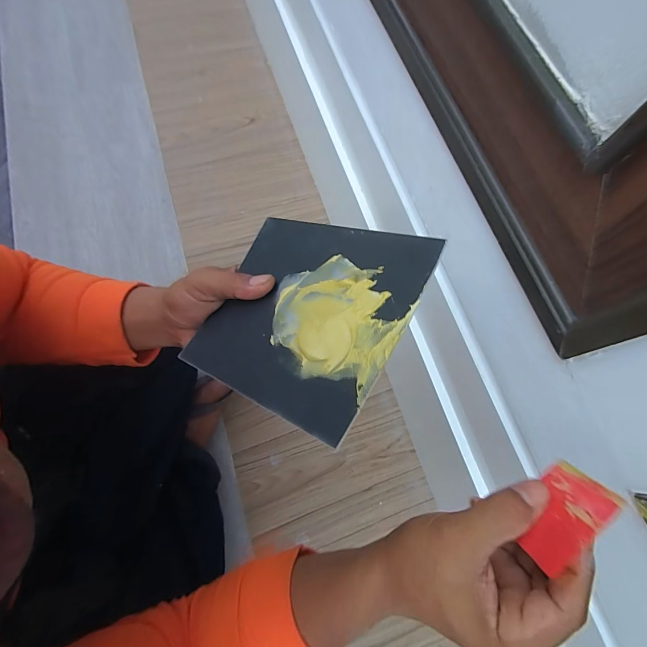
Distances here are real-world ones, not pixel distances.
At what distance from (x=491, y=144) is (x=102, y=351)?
15.96 inches

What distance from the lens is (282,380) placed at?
0.241 m

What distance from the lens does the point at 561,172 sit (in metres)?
0.229

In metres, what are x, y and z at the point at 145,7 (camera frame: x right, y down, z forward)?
(-0.436, -0.775, 0.861)

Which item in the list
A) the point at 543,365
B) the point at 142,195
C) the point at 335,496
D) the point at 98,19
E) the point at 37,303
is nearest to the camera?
the point at 543,365

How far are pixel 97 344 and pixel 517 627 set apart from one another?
39.9 cm

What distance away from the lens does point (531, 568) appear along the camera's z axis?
0.735 ft

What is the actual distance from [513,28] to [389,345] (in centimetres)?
22.0

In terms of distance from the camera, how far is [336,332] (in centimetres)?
23.9

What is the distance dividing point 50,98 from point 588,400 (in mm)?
1110

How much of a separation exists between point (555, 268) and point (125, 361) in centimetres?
39.7

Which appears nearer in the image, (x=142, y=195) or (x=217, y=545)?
(x=217, y=545)

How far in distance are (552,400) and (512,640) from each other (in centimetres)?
16.8

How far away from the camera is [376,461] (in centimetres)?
59.4

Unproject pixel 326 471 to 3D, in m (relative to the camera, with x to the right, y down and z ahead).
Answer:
(0.004, 0.248, 0.588)

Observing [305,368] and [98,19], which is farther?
[98,19]

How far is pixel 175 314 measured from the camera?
11.86 inches

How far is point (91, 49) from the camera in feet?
2.697

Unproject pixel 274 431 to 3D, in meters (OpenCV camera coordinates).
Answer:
(-0.083, 0.184, 0.599)

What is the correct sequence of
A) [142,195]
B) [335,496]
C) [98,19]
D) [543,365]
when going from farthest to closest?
1. [98,19]
2. [142,195]
3. [335,496]
4. [543,365]

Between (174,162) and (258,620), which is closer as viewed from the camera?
(258,620)

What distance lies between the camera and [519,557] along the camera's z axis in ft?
0.764

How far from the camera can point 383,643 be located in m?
0.532
